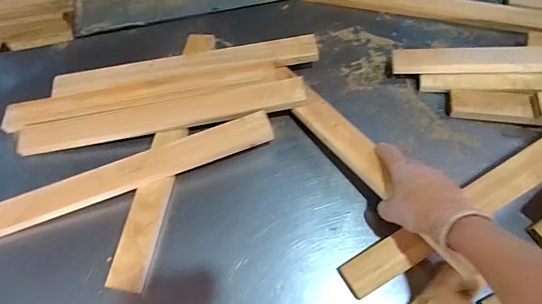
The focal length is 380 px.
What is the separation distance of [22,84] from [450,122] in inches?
32.08

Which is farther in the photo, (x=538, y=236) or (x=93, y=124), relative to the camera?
(x=93, y=124)

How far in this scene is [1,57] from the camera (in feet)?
2.60

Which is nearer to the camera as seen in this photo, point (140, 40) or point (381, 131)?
point (381, 131)

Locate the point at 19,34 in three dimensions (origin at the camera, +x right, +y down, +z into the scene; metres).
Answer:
(-0.695, -0.326, 1.038)

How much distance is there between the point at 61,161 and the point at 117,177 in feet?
0.46

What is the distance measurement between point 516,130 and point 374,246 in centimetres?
33.1

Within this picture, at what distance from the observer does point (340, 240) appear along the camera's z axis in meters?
0.57

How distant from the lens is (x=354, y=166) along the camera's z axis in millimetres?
577

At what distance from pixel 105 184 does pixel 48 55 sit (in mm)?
367

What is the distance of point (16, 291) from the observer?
22.07 inches

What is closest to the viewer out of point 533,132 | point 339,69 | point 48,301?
point 48,301

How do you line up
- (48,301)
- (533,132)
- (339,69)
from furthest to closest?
(339,69), (533,132), (48,301)

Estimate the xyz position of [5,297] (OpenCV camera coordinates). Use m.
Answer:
(-0.395, 0.217, 0.559)

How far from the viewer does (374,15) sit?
0.81 meters

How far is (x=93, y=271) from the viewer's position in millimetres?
564

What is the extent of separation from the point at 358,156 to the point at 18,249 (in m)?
0.55

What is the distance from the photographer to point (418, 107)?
69.0cm

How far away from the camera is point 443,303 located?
18.68 inches

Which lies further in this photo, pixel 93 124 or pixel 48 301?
pixel 93 124

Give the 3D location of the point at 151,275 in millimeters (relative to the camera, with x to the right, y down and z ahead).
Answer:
(-176, 182, 553)

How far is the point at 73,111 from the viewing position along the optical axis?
0.68 meters

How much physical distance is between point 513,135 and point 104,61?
2.541 feet
